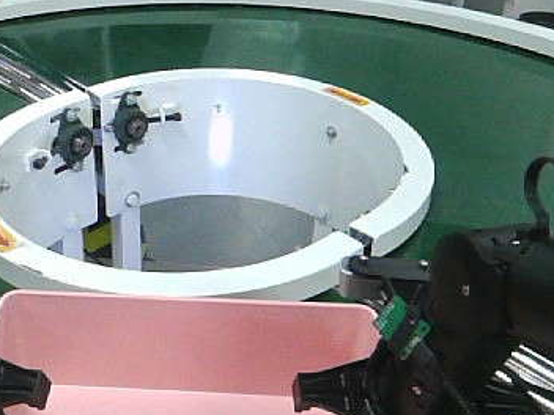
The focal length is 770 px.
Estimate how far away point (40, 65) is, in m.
1.475
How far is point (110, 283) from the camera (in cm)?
79.2
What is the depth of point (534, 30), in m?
1.527
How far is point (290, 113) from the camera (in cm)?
127.7
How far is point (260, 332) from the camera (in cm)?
67.2
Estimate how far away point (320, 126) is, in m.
1.244
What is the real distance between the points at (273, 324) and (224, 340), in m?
0.046
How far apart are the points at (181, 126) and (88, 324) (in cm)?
68.3
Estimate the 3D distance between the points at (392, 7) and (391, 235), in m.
0.908
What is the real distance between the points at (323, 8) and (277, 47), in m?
0.247
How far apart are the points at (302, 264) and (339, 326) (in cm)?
15.7
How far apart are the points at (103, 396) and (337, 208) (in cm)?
66.6
